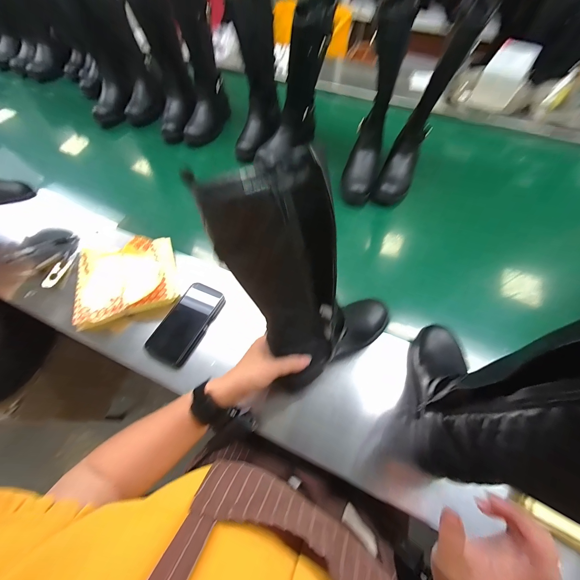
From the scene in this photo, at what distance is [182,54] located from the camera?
0.770 m

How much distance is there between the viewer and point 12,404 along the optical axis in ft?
2.150

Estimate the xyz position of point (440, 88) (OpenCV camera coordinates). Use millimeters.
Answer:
(322, -431, 546)

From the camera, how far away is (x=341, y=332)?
0.386 meters

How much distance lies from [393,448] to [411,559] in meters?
0.150

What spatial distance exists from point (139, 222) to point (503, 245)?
210.4 centimetres

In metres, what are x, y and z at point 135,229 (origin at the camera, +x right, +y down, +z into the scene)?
(-1.053, -0.414, 1.741)

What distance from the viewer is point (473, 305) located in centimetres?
132.5

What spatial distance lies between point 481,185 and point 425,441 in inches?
47.74

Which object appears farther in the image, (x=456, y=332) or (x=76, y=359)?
(x=456, y=332)

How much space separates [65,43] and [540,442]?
1768 millimetres

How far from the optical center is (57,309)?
57.7cm

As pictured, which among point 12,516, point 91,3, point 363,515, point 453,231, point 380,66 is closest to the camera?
point 12,516

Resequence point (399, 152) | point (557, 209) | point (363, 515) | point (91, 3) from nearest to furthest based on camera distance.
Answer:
point (363, 515) → point (399, 152) → point (91, 3) → point (557, 209)

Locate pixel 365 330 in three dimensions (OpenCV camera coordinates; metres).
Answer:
(0.125, 0.066, 0.422)

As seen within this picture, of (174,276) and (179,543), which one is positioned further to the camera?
(174,276)

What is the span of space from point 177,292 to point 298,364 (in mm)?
310

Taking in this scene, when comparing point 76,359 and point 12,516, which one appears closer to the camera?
point 12,516

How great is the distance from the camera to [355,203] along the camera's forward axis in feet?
2.255

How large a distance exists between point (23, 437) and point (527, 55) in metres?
2.309

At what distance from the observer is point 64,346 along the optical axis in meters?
0.744

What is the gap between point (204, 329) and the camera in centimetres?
49.0

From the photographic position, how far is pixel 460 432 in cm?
30.4
